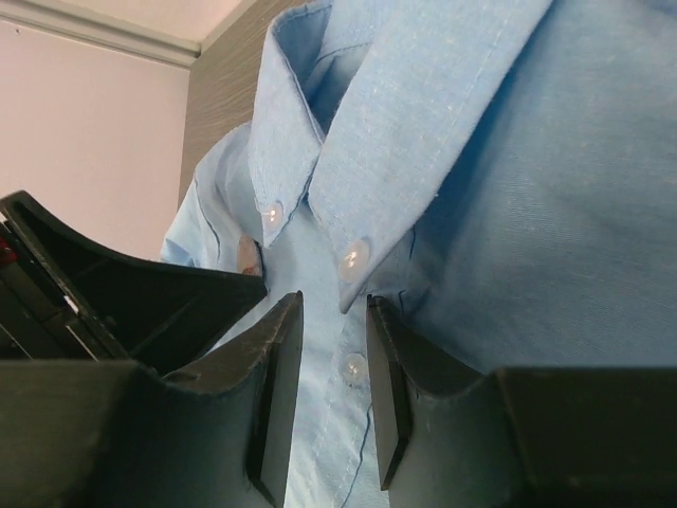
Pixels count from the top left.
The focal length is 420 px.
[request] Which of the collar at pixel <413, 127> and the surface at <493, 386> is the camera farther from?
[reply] collar at pixel <413, 127>
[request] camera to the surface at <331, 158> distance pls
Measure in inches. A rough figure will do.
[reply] 4
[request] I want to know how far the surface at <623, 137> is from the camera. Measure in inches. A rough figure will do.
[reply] 3
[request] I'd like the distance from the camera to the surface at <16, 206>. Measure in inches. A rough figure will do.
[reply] 6
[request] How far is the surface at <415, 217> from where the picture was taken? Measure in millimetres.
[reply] 89
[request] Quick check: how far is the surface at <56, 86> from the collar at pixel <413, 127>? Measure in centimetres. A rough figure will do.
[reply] 53
